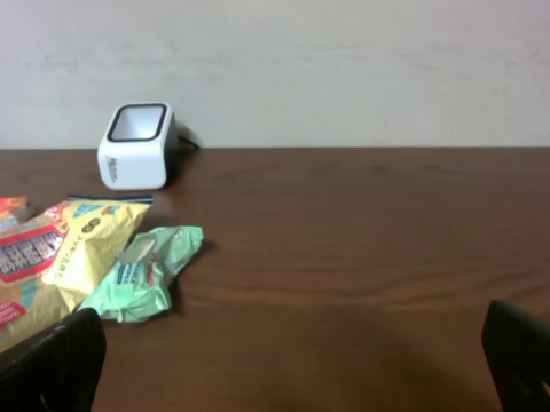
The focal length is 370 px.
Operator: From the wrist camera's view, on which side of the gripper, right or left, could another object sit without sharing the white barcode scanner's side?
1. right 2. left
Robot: 1
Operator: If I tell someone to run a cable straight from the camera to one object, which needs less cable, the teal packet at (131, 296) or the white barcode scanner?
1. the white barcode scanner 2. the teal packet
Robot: 2
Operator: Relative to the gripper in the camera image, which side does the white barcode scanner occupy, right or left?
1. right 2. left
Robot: 2
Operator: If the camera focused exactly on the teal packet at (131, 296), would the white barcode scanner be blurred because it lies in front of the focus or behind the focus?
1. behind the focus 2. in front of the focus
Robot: 1
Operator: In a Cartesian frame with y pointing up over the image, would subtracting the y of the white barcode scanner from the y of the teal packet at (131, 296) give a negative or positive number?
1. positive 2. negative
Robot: 2
